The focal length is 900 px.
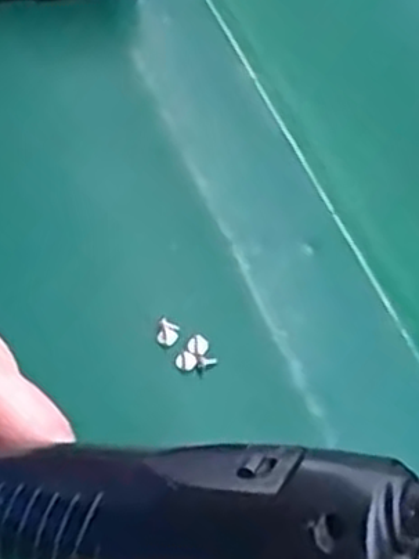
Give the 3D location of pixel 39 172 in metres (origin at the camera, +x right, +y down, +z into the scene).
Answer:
(-0.095, -0.060, 0.499)

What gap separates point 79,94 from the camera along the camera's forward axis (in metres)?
0.476

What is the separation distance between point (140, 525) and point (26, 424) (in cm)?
7.1

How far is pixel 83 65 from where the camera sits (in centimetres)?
47.0

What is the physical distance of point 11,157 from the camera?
0.500 m

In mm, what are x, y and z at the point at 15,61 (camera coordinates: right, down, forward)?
(-105, -118, 478)

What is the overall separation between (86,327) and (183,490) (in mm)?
280

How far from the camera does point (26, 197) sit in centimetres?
50.8

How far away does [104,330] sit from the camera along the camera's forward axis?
1.613ft

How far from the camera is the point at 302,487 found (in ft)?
0.686

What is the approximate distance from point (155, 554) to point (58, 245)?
11.82 inches

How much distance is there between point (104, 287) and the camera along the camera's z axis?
494 mm

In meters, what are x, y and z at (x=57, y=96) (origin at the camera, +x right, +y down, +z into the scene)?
(-0.082, -0.099, 0.479)

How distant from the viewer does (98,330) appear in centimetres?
49.2

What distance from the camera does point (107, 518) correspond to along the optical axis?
0.231m

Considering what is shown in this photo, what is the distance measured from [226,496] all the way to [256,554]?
0.58 inches
